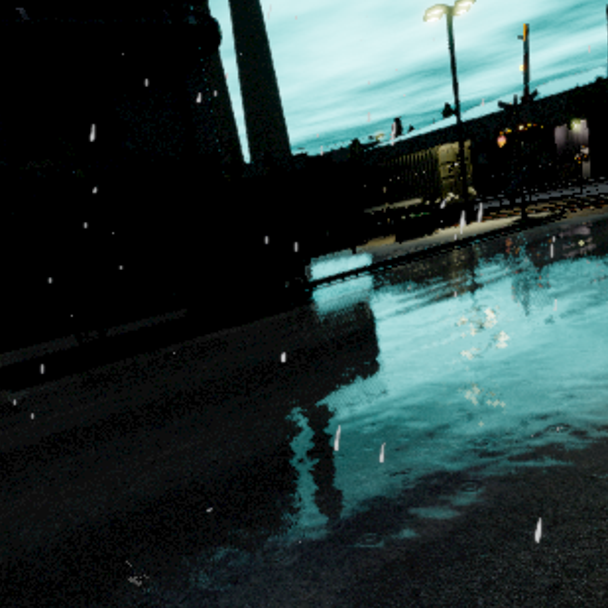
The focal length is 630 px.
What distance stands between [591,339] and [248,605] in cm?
703

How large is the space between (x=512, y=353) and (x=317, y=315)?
702 centimetres

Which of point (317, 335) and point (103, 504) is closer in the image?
point (103, 504)

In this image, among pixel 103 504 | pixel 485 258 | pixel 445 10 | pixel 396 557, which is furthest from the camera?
pixel 445 10

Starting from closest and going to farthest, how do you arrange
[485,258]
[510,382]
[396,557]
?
[396,557] < [510,382] < [485,258]

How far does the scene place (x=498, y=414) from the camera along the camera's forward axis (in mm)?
6930

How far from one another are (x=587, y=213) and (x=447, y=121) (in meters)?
51.9

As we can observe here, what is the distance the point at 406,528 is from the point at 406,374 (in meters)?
4.45

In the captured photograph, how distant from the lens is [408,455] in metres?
6.17

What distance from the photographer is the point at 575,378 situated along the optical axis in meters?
7.71

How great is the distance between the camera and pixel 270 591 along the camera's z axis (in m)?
4.12

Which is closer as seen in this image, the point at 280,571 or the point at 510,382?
the point at 280,571

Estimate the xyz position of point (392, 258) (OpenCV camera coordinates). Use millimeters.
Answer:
(3079, -1425, 23875)

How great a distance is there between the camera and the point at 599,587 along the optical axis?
3.74m

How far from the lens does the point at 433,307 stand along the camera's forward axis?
14.0 metres

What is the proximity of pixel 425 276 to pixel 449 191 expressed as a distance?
1791 centimetres

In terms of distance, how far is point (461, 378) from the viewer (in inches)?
333

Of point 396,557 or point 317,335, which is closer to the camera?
point 396,557

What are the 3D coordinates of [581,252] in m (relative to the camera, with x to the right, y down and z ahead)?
(7.29, -1.16, 18.22)

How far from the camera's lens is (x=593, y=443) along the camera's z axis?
581cm

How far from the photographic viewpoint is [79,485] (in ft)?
22.1

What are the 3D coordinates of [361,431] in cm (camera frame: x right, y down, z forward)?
(62, 147, 705)

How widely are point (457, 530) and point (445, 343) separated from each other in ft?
20.2
